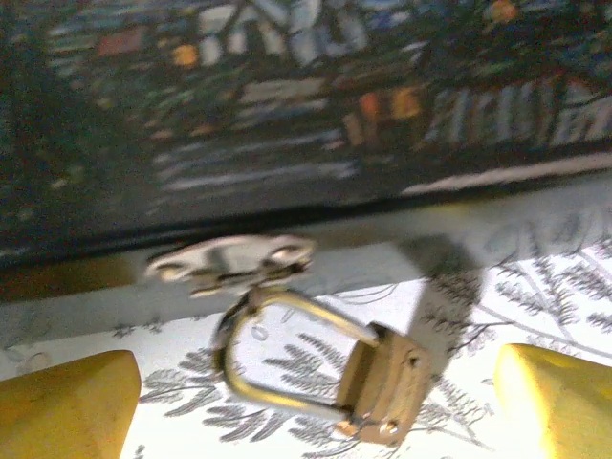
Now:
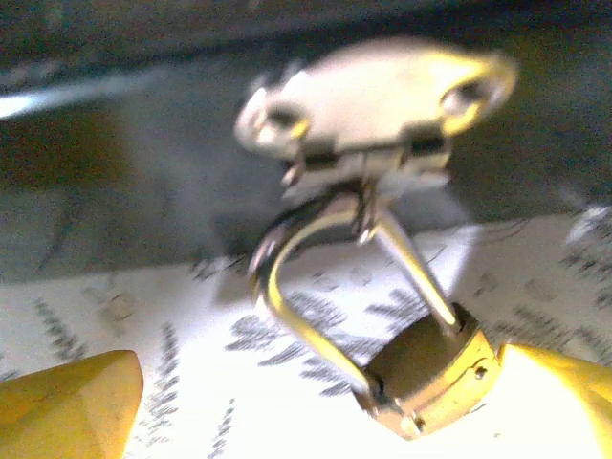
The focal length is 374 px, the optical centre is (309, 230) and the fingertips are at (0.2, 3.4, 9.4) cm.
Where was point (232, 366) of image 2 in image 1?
[142, 417]
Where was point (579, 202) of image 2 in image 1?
[428, 273]
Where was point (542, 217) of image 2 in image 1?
[406, 281]
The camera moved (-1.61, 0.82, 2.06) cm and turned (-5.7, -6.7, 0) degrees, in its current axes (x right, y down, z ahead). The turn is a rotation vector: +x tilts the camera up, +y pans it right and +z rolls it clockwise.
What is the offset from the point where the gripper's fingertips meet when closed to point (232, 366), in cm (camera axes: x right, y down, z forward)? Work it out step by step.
Same point in image 1: (142, 417)
Lens distortion: small
With the camera's turn undone = (142, 417) rotated by (5.7, 6.7, 0) degrees = (198, 366)
Parallax in x = 198 - 232 = -34 px
Pixels from centre = 198 - 309 = -111 px
Depth = (focal length · move right - pixels from centre · move ahead) / parallax = (374 · (-1.61) - (-111) · 2.06) / (-34) = (-602.14 - (-228.66)) / (-34) = -373.48 / (-34) = 11.0 cm
Right of the camera = (x - centre x) · depth / focal length = (232 - 309) · 11.0 / 374 = -2.3 cm
Down from the camera = (y - centre y) · depth / focal length = (366 - 230) · 11.0 / 374 = 4.0 cm
Offset = (right, down, depth) - fingertips = (-2.3, 4.0, 11.0) - (0.2, 3.4, 9.4) = (-2.5, 0.6, 1.6) cm
If I closed now, would that point be between the fingertips? maybe
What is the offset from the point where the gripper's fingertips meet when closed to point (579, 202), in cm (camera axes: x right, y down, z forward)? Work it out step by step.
Same point in image 1: (428, 273)
Lens distortion: small
With the camera's turn undone = (428, 273) rotated by (5.7, 6.7, 0) degrees = (477, 237)
Parallax in x = 477 - 579 = -102 px
Pixels from centre = 477 - 309 = 168 px
Depth = (focal length · move right - pixels from centre · move ahead) / parallax = (374 · (-1.61) - 168 · 2.06) / (-102) = (-602.14 - 346.08) / (-102) = -948.22 / (-102) = 9.3 cm
Right of the camera = (x - centre x) · depth / focal length = (579 - 309) · 9.3 / 374 = 6.7 cm
Down from the camera = (y - centre y) · depth / focal length = (202 - 230) · 9.3 / 374 = -0.7 cm
Offset = (right, down, depth) - fingertips = (6.7, -0.7, 9.3) - (0.2, 3.4, 9.4) = (6.5, -4.1, -0.1) cm
If I closed now, would that point be between the fingertips? no
